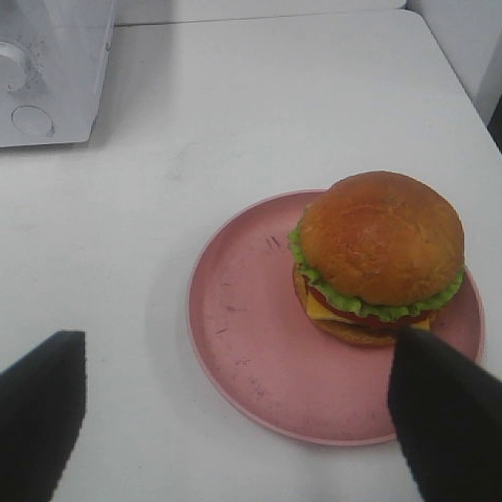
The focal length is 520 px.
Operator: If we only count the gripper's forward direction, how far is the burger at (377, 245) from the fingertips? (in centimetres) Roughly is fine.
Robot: Approx. 19 centimetres.
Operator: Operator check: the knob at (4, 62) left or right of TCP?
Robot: Left!
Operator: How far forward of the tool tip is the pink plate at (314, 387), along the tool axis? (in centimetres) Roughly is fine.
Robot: Looks like 19 centimetres.
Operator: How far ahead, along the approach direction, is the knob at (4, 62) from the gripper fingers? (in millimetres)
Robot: 350 millimetres.
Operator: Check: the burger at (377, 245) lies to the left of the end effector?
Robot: No.
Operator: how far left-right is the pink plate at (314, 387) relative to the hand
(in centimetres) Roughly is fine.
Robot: That's 6 centimetres to the right.
